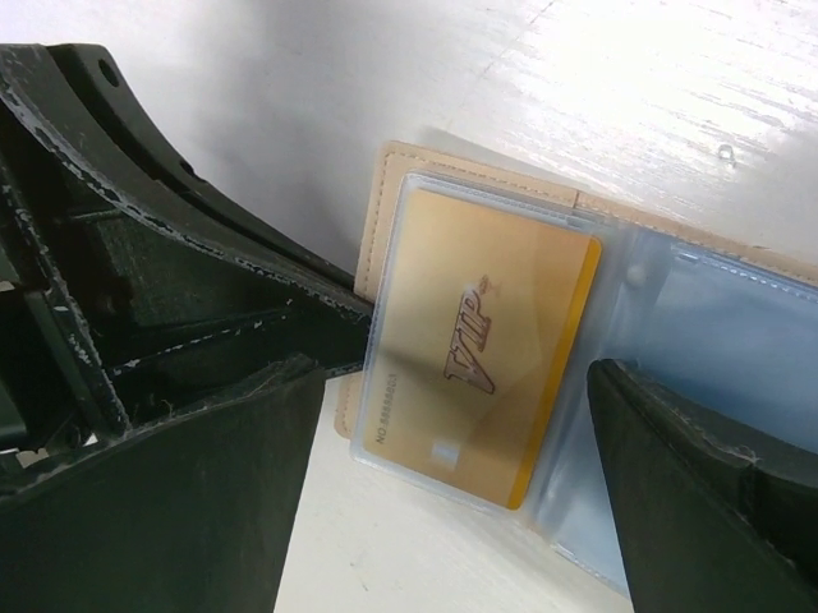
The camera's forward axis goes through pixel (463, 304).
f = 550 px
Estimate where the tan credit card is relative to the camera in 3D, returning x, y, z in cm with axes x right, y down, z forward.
(0.8, -0.9, 15.2)
